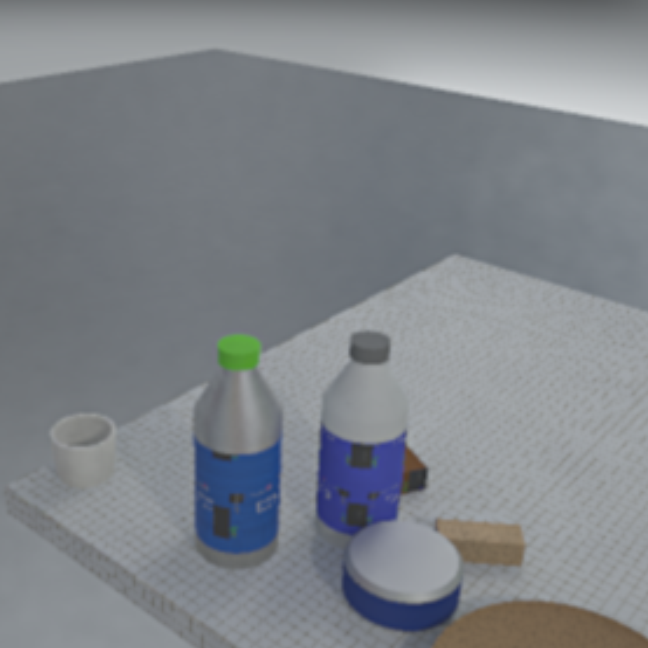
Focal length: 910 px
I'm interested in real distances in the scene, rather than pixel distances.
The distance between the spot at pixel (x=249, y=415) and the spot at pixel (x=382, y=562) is 14.0 centimetres.
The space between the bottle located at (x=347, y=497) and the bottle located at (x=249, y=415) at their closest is 3.2 centimetres.
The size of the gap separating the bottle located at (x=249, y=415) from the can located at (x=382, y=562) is 5.7 centimetres.
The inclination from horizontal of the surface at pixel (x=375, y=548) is 0°.
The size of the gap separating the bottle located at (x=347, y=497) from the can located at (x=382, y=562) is 0.6 centimetres.
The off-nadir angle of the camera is 64°.
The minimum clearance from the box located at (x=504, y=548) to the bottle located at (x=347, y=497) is 2.9 centimetres.
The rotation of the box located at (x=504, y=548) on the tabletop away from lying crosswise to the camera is 2°.
